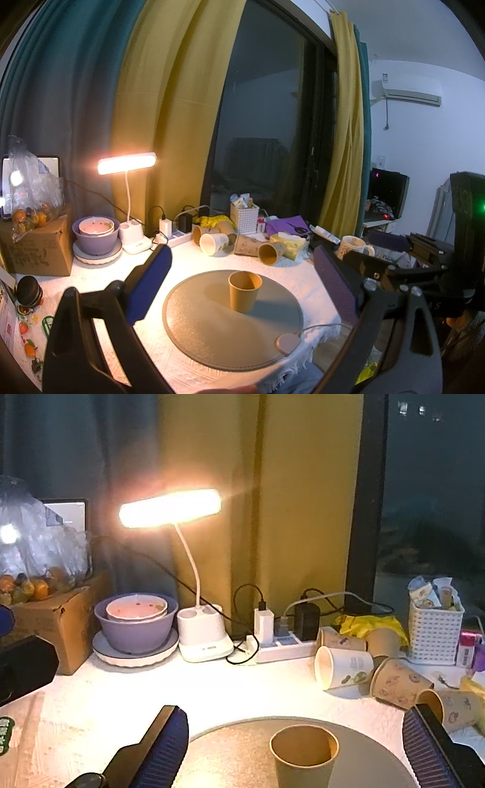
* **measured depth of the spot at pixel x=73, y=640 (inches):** 24.7
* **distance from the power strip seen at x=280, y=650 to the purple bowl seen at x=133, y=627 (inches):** 11.0
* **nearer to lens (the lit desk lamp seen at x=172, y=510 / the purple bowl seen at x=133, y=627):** lit desk lamp
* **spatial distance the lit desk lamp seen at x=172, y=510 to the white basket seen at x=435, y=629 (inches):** 20.3
